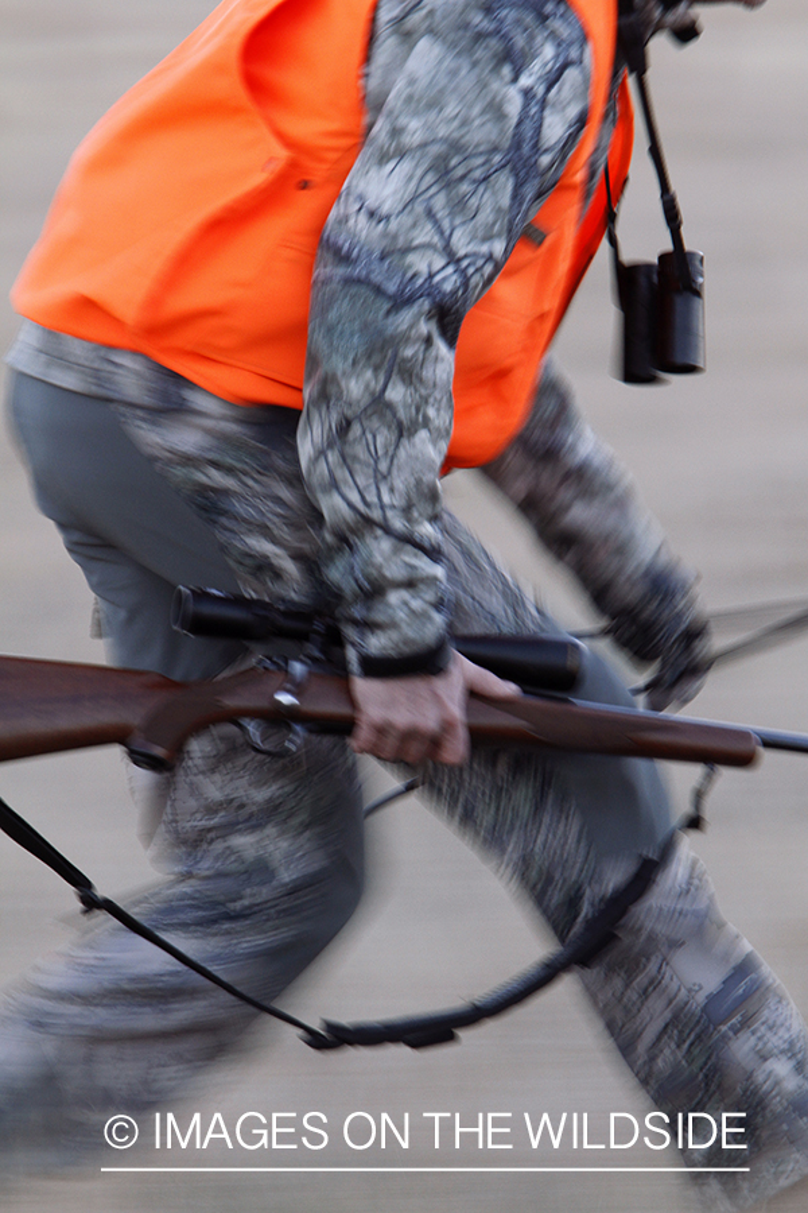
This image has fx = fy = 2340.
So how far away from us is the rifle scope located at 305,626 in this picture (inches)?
68.1 in
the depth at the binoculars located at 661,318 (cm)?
194.6 cm
